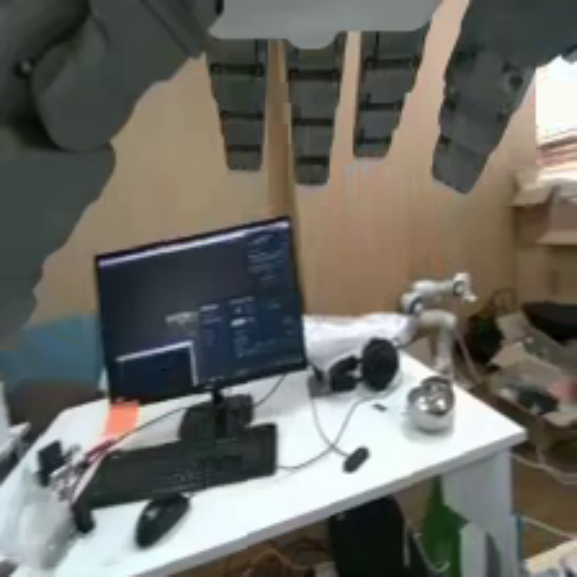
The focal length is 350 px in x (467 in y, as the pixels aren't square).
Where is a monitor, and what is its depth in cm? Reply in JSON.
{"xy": [215, 310], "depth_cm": 96.3}
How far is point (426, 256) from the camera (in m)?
3.006
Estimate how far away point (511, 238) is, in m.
3.243
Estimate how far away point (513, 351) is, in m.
2.349
